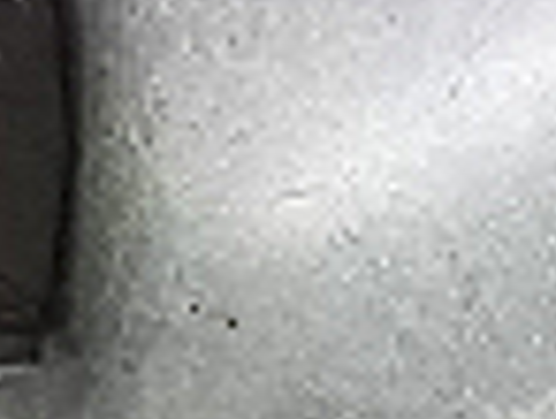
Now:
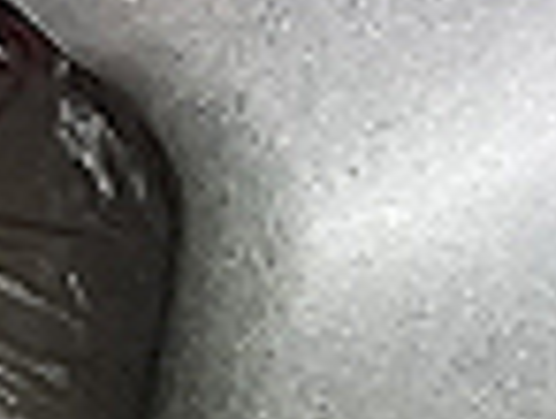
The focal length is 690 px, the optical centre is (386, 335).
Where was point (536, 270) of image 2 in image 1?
[411, 142]
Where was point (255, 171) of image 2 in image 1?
[133, 42]
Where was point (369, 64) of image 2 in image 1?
out of view
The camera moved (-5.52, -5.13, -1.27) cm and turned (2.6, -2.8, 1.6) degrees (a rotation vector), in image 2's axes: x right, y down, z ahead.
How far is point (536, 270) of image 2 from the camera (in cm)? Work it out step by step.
Same point in image 1: (411, 142)
Lens distortion: small
With the camera's turn undone = (411, 142) rotated by (-2.6, 2.8, -1.6) degrees = (439, 174)
Shift in x = 439 - 536 = -97 px
Pixels from centre = 439 - 386 = 53 px
Depth = (focal length * move right - pixels from centre * move ahead) / shift = (690 * (-5.52) - 53 * (-1.27)) / (-97) = (-3808.8 - (-67.31)) / (-97) = -3741.49 / (-97) = 38.6 cm
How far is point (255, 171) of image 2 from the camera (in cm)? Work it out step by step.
Same point in image 1: (133, 42)
Lens distortion: small
With the camera's turn undone = (133, 42) rotated by (-2.6, 2.8, -1.6) degrees = (167, 89)
Shift in x = 167 - 255 = -88 px
Pixels from centre = 167 - 386 = -219 px
Depth = (focal length * move right - pixels from centre * move ahead) / shift = (690 * (-5.52) - (-219) * (-1.27)) / (-88) = (-3808.8 - 278.13) / (-88) = -4086.93 / (-88) = 46.4 cm
